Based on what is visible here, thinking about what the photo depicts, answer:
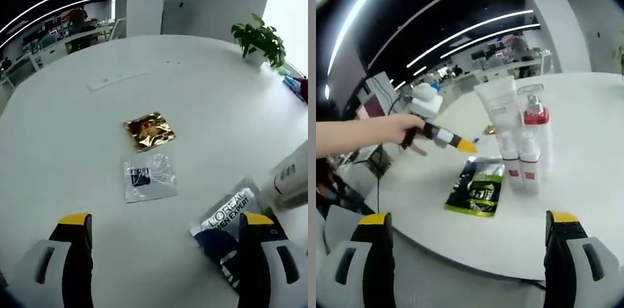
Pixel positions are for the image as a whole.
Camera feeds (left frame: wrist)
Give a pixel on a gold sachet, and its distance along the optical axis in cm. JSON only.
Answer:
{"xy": [149, 130], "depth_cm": 20.4}

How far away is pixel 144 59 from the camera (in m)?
0.364

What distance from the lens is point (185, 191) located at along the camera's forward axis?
0.521 ft

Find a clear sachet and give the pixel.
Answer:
(149, 177)

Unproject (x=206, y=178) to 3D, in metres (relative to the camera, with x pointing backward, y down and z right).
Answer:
(-0.166, 0.033, 0.069)

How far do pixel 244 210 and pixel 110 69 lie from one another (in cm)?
45.1

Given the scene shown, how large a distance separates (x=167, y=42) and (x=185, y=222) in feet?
2.450

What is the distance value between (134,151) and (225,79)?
0.340 m

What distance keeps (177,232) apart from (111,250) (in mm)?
80

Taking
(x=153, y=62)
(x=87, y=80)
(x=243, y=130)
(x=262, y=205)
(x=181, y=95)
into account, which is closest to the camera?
(x=262, y=205)

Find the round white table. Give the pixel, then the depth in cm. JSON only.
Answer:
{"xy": [54, 128], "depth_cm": 21.1}

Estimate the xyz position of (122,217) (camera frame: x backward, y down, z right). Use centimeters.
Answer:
(-14.2, 7.2, -3.7)

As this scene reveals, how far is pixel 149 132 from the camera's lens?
203 mm

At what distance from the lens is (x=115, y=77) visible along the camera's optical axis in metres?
0.294

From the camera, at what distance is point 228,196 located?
15.3 centimetres

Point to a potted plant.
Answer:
(259, 37)

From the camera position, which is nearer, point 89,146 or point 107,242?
point 107,242

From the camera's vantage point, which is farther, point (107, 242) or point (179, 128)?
point (179, 128)

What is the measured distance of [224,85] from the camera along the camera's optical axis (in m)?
0.295

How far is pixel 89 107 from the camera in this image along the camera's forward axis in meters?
0.235

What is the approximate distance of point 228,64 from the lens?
1.355ft
